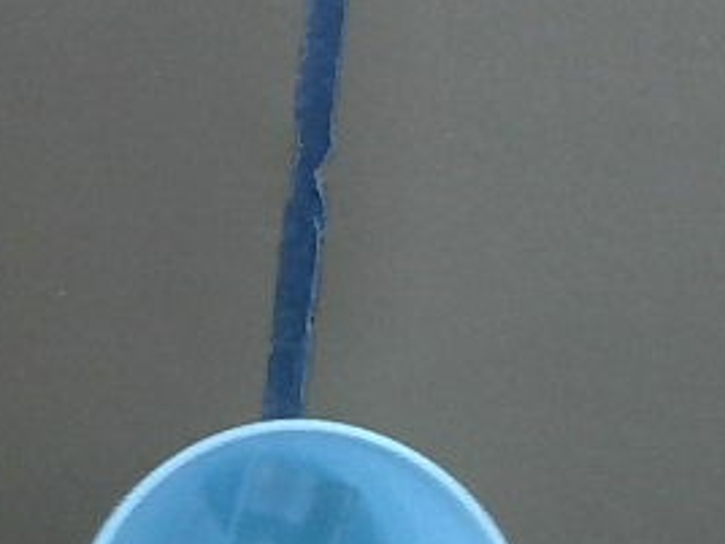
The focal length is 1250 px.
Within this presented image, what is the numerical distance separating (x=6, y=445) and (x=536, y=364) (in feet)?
0.407

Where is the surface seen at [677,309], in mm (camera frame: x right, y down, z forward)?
(72, 8, 304)

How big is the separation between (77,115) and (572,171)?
118 mm

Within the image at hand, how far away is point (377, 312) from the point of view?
0.297 meters

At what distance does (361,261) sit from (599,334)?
5.7 centimetres

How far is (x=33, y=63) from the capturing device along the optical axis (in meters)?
0.293

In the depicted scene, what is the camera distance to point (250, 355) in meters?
0.294

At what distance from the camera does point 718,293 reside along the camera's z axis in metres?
0.305

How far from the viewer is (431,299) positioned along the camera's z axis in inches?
11.76

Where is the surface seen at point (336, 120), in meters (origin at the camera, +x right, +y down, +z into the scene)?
(-0.006, -0.036, 0.299)

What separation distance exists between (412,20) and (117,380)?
0.364 ft

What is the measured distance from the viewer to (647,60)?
0.307 metres

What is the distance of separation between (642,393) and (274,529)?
90mm

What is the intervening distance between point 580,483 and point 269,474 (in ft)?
0.236

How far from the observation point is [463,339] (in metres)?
0.299

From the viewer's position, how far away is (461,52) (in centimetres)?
30.3

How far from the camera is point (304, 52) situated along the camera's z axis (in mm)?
299

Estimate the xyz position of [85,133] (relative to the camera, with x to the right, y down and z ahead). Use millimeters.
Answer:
(-66, -33, 293)
